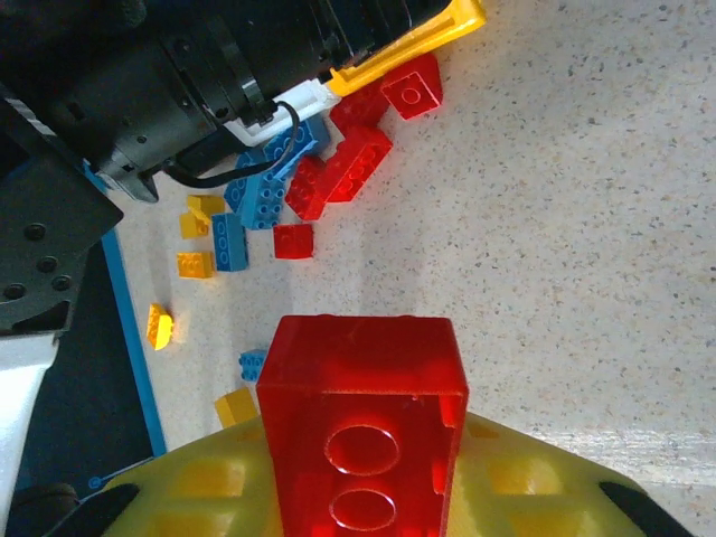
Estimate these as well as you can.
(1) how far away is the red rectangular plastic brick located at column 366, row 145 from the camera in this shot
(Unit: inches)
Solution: It's 12.7 in away.
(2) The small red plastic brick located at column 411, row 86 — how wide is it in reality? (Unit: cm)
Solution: Something like 3.8 cm.
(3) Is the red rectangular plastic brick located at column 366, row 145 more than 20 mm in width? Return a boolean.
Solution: True
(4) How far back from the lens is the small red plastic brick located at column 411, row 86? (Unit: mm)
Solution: That's 294 mm.
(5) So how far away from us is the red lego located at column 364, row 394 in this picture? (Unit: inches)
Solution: 2.8 in from the camera.
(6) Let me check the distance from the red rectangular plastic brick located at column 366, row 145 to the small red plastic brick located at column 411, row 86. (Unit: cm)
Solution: Close to 5.3 cm.
